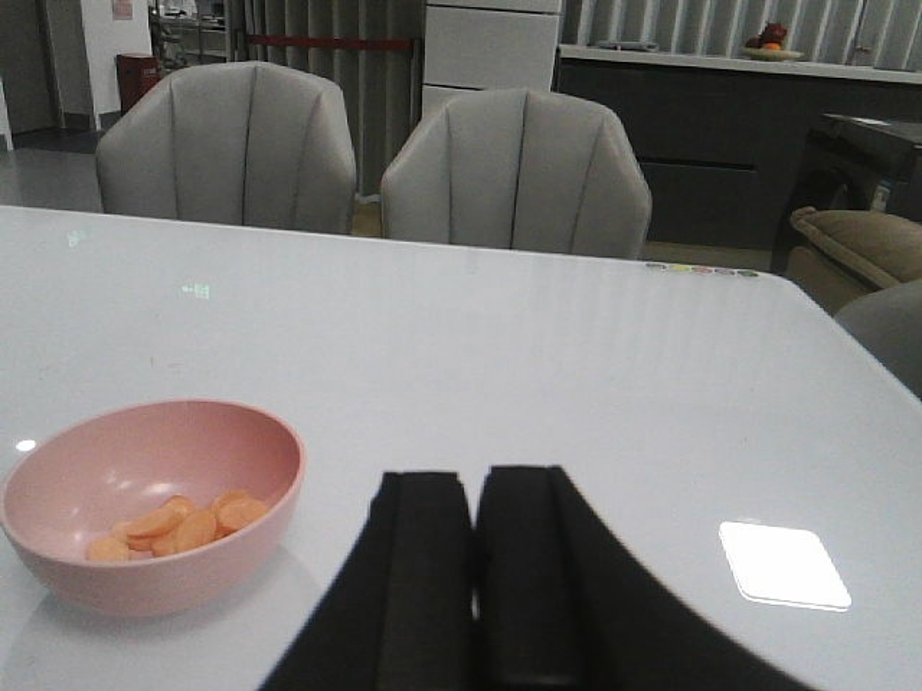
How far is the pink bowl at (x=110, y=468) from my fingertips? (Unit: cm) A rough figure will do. 32
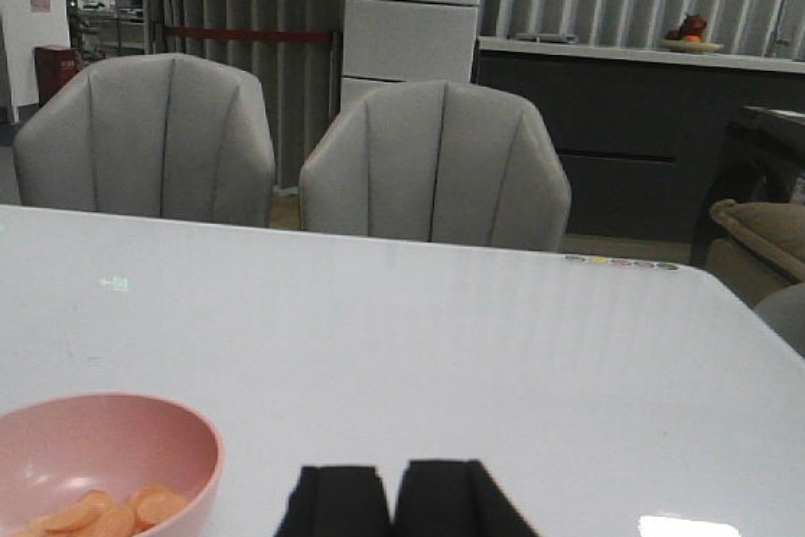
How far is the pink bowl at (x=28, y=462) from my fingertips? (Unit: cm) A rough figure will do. 32
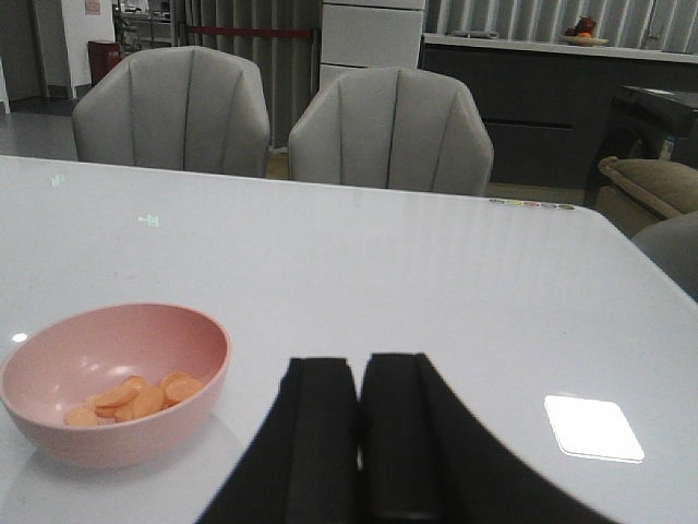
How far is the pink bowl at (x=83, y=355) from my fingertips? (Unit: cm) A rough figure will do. 32
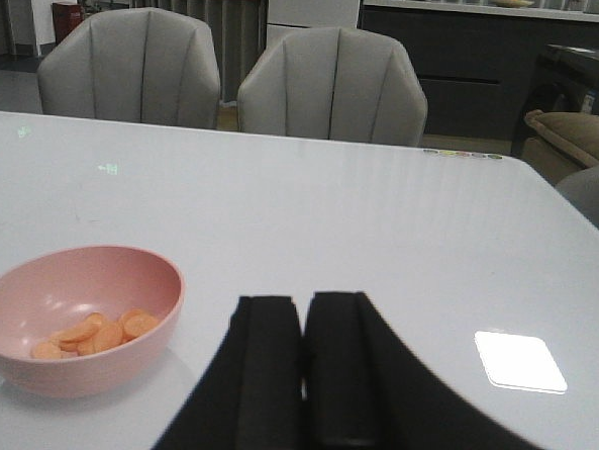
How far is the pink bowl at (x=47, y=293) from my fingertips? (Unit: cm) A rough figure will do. 32
